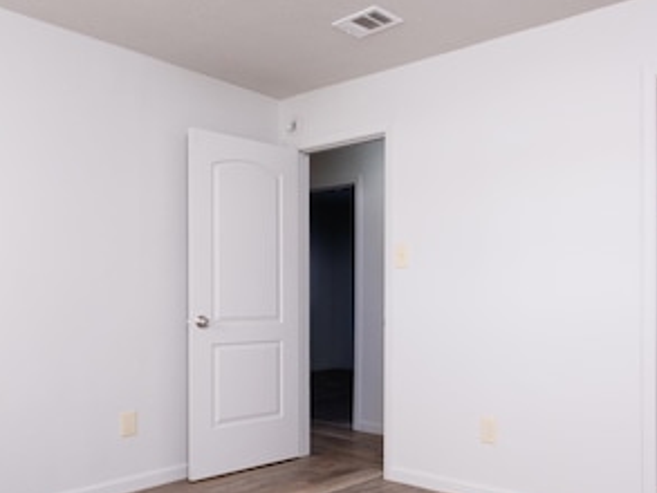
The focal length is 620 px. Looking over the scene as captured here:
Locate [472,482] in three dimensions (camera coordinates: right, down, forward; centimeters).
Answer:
(75, 123, 305)

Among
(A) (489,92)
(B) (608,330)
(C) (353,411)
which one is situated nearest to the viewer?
(B) (608,330)

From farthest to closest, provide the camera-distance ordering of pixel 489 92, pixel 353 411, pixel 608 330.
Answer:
pixel 353 411 > pixel 489 92 > pixel 608 330

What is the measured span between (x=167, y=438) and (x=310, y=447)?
1101 millimetres

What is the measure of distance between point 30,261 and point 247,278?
3.77ft

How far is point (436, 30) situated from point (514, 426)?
198 cm

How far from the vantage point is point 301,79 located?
3.90 metres

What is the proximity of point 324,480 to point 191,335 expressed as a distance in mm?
1110

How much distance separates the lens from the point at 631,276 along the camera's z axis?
257 centimetres

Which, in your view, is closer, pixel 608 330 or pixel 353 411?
pixel 608 330

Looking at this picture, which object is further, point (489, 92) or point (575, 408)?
point (489, 92)

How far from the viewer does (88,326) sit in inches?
130

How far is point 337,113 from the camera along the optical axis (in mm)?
3936

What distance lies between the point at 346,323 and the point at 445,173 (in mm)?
5811

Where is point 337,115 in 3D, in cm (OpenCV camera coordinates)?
(8, -78, 393)

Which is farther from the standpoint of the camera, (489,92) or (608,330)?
(489,92)

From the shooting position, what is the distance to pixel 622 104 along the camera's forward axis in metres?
2.69

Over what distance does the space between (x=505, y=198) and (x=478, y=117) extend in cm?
46

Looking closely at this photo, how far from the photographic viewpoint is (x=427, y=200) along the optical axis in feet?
11.2

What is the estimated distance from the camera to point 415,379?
133 inches

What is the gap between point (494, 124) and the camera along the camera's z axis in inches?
124

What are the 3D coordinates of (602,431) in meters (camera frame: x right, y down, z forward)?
(1.23, 0.83, 2.59)

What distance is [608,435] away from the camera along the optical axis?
2.57 meters
